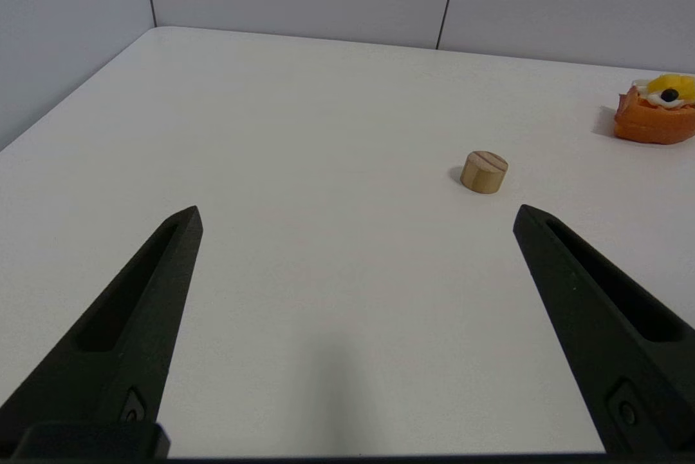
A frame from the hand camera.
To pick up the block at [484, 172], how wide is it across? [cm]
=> Around 3.2 cm
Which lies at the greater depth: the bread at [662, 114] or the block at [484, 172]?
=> The bread
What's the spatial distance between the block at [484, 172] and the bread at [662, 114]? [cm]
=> Around 22.2 cm
